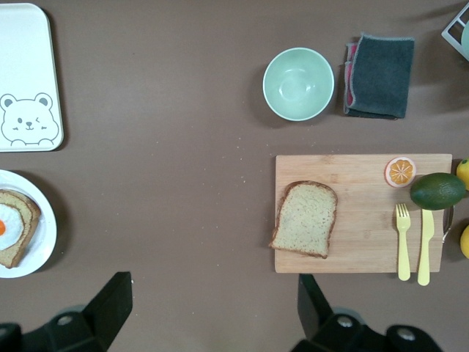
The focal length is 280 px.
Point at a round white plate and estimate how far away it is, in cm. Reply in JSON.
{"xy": [39, 248], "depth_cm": 57.5}
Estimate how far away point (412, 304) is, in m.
0.588
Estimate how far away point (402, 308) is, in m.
0.590
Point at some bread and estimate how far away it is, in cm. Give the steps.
Location: (306, 212)
Opposite edges: (298, 252), (313, 181)
Size in the image = sqrt((313 - 298)^2 + (252 - 181)^2) = 73 px
True size: about 14.0 cm
Depth = focal length * true size / size in the image = 280 * 14.0 / 73 = 53.7 cm
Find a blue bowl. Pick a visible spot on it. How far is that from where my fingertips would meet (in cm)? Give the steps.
Where the fingertips would meet: at (217, 280), depth: about 16.4 cm
Blue bowl: at (298, 76), depth: about 50.7 cm
Ahead = object depth - fingertip depth = 50.7 - 16.4 = 34.3 cm
Right of the fingertips: about 12.2 cm
Down from the fingertips: about -24.0 cm
Straight-line distance = sqrt(ahead^2 + right^2 + down^2) = sqrt(34.3^2 + 12.2^2 + (-24.0)^2) = 43.6 cm
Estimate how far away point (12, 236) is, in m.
0.540
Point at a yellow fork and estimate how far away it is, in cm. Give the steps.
Location: (403, 218)
Opposite edges: (402, 203), (405, 280)
Size in the image = sqrt((405 - 402)^2 + (280 - 203)^2) = 77 px
True size: about 15.7 cm
Depth = focal length * true size / size in the image = 280 * 15.7 / 77 = 57.1 cm
